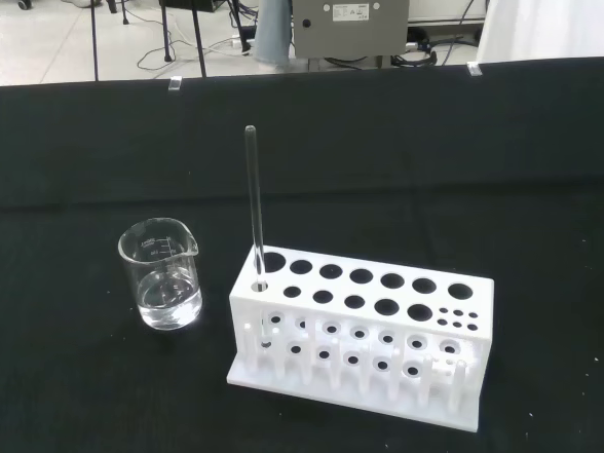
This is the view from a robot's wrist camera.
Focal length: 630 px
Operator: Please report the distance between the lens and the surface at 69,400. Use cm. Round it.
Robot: 59
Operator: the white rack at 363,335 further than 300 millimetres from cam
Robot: Yes.
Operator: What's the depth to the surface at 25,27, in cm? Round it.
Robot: 306
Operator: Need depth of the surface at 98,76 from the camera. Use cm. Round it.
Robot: 267
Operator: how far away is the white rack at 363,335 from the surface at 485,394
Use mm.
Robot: 124
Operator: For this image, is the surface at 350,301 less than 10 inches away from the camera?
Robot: No.
